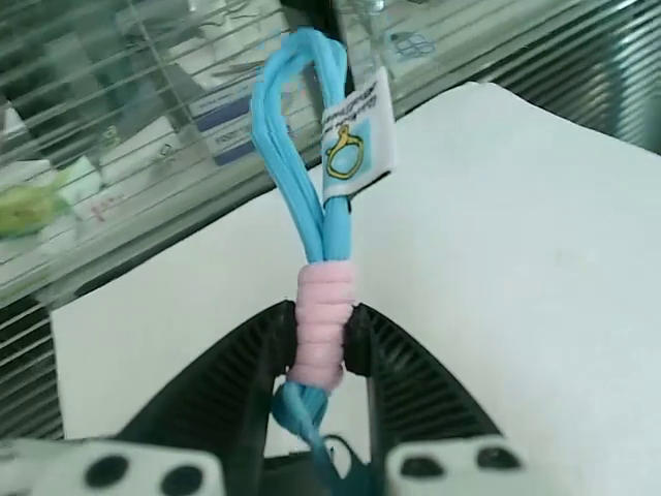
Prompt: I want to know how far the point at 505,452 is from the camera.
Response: 8.0 cm

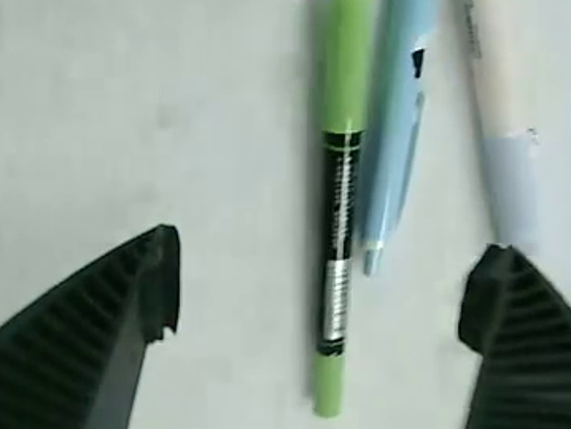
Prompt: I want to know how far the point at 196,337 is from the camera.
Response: 24.4 cm

